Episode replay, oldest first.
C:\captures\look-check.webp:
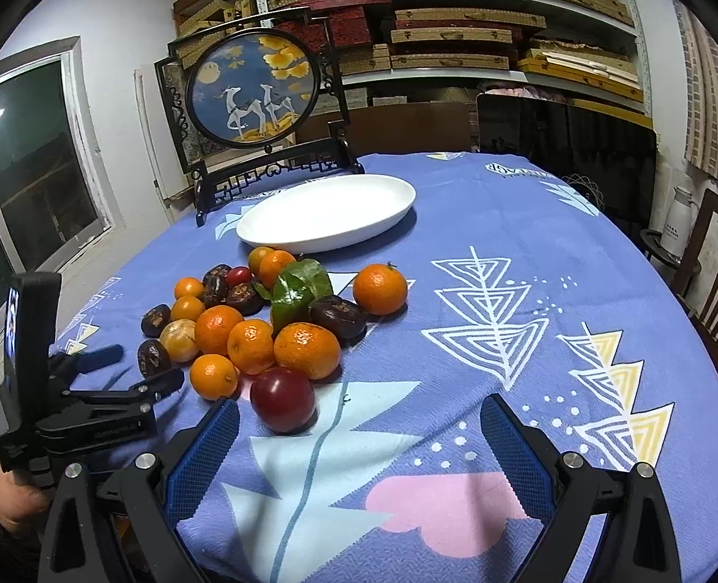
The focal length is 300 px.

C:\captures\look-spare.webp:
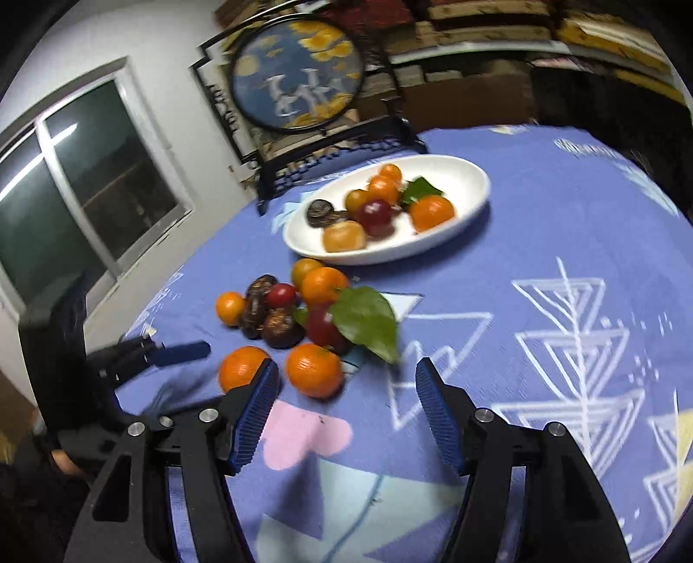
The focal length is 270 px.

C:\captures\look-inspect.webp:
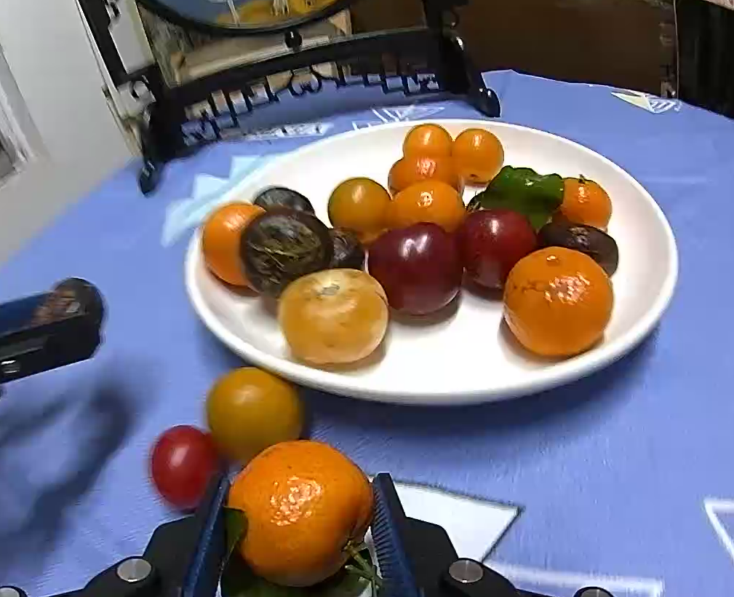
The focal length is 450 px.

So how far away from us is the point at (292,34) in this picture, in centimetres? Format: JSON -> {"answer_cm": 43.1}
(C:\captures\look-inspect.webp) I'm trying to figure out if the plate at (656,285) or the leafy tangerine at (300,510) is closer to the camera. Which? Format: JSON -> {"answer": "leafy tangerine"}
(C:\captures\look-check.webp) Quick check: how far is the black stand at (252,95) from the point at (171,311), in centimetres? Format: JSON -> {"answer_cm": 54.3}
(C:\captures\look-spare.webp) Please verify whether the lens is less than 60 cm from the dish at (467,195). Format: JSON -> {"answer": true}
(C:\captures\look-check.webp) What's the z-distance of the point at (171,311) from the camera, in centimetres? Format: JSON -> {"answer_cm": 26.3}
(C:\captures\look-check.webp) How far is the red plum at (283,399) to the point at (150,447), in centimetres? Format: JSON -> {"answer_cm": 12.4}
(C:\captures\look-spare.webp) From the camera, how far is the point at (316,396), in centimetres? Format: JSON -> {"answer_cm": 16.1}
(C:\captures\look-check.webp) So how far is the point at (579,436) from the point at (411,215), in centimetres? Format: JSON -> {"answer_cm": 35.4}
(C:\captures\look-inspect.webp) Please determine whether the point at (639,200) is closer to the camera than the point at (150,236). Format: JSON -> {"answer": true}
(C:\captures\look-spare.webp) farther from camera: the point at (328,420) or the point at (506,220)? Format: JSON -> {"answer": "point at (506,220)"}
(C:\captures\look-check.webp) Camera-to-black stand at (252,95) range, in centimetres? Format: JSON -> {"answer_cm": 53.9}
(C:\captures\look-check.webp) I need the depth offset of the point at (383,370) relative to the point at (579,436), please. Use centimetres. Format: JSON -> {"answer_cm": 7.9}
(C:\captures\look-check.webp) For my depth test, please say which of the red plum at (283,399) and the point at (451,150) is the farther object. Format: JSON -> {"answer": "point at (451,150)"}
